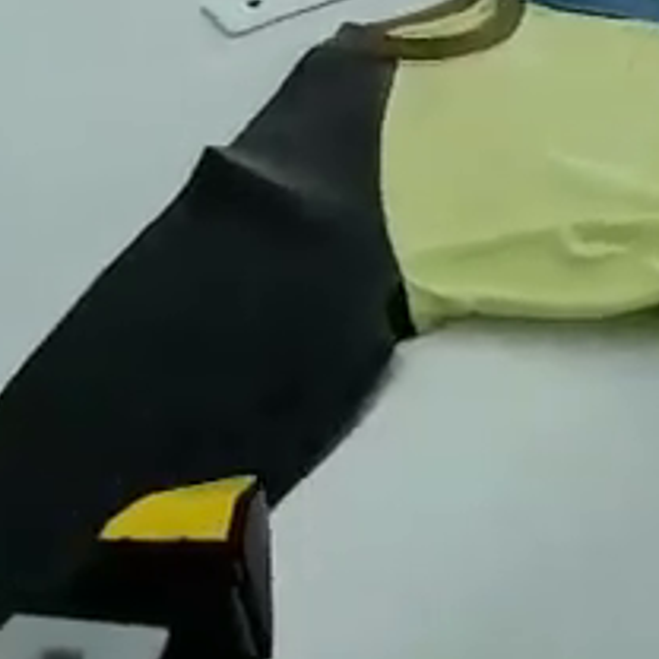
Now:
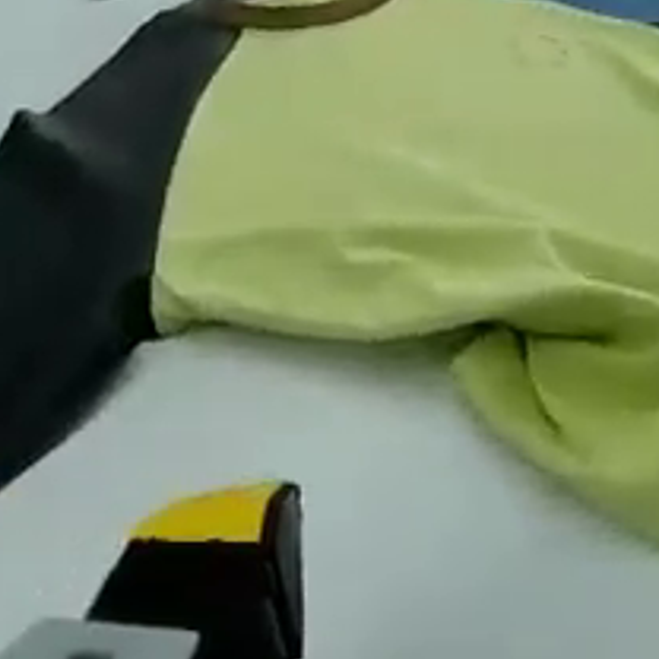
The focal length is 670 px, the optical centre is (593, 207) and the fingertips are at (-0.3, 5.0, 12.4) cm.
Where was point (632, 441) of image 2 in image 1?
out of view
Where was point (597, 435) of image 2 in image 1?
out of view
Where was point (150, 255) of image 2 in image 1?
[394, 265]
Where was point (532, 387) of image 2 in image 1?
out of view
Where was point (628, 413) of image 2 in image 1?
out of view
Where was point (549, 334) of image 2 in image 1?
out of view
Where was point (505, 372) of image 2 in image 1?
out of view
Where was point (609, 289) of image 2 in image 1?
out of view
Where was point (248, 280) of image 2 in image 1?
[504, 277]
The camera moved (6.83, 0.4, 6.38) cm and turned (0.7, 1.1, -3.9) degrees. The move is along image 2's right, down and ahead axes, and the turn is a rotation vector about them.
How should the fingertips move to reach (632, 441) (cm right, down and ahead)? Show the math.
In image 1: out of view, so can't triangulate
Estimated depth ≈ 20.3 cm
Right of the camera ≈ 1.2 cm
Down from the camera ≈ 7.5 cm
From the fingertips = (right, down, depth) − fingertips = (1.2, 7.5, 20.3) − (-0.3, 5.0, 12.4) = (1.5, 2.5, 7.9) cm
Between the fingers? no
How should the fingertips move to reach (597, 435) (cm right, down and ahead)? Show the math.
In image 1: out of view, so can't triangulate
Estimated depth ≈ 20.4 cm
Right of the camera ≈ 0.1 cm
Down from the camera ≈ 7.3 cm
From the fingertips = (right, down, depth) − fingertips = (0.1, 7.3, 20.4) − (-0.3, 5.0, 12.4) = (0.4, 2.3, 8.0) cm
Between the fingers? no
